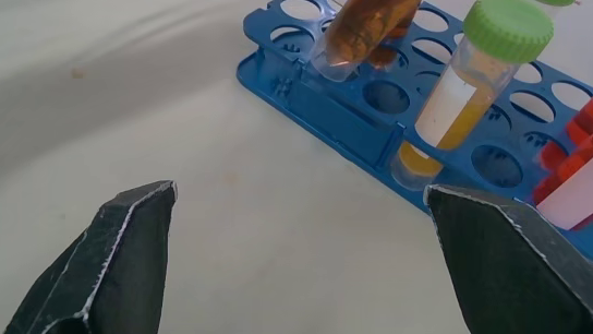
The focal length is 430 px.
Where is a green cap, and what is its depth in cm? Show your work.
Position in the image: (506, 27)
Opposite edges: (472, 6), (543, 49)
Size in the image = sqrt((543 - 472)**2 + (49 - 6)**2) = 83 px
True size ~ 3.4 cm
Distance = focal length * true size / size in the image = 430 * 3.4 / 83 = 17.6 cm
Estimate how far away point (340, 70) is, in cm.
25.2
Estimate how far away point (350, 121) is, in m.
0.259
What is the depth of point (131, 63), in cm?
29.2
